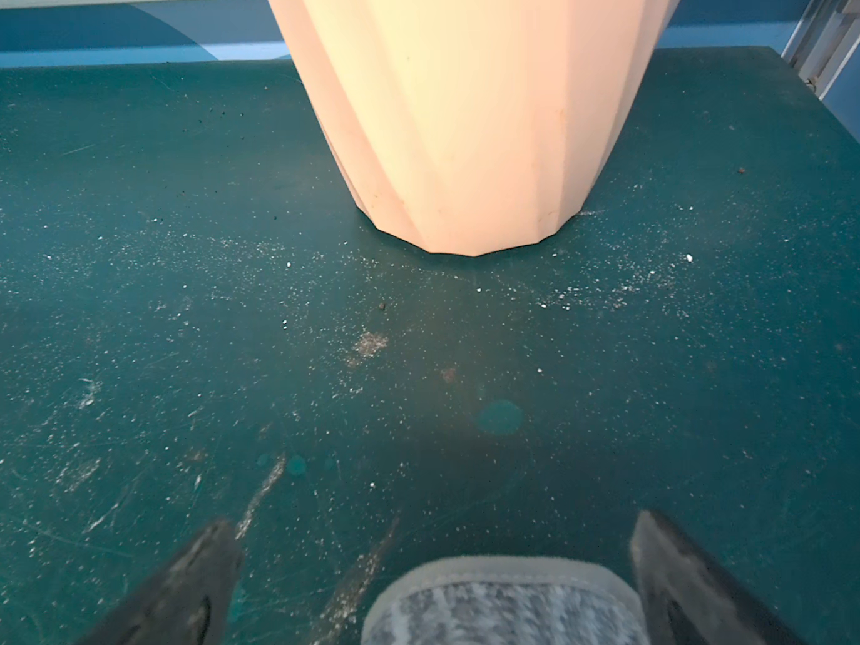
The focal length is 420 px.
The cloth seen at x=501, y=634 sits 114 mm from the camera.
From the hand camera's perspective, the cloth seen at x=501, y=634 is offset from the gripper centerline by 37 mm down.
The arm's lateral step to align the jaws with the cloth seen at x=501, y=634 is 17 mm right.
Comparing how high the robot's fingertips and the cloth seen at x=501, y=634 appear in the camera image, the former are higher.
